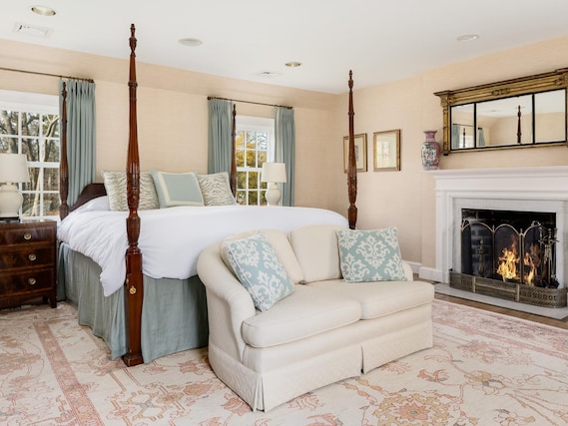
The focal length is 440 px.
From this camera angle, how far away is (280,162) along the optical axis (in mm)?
6296

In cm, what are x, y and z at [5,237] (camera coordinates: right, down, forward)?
(-242, 22, 390)

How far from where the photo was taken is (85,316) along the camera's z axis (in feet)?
11.7

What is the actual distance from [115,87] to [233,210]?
8.22 ft

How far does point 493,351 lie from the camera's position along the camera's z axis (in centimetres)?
298

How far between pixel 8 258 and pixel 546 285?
16.3ft

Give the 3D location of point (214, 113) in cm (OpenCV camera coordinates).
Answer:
(-89, -127, 563)

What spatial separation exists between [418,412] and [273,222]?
175cm

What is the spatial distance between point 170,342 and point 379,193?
3972mm

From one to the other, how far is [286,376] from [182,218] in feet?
4.29

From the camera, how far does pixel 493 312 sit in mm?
3921

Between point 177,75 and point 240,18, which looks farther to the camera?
point 177,75

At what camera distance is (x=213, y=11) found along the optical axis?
3.65 metres

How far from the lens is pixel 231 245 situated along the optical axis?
2549 mm

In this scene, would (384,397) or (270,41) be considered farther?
(270,41)

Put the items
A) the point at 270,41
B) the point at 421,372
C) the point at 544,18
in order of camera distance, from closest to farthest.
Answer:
the point at 421,372
the point at 544,18
the point at 270,41

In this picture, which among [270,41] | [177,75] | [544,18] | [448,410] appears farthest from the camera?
[177,75]

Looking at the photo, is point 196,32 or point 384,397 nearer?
point 384,397

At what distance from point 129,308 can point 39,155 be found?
9.15 feet

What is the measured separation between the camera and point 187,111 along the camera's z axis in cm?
550

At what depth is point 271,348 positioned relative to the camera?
224cm

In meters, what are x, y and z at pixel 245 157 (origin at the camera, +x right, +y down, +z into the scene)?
(-0.55, -0.79, 6.27)

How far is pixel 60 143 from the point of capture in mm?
4616
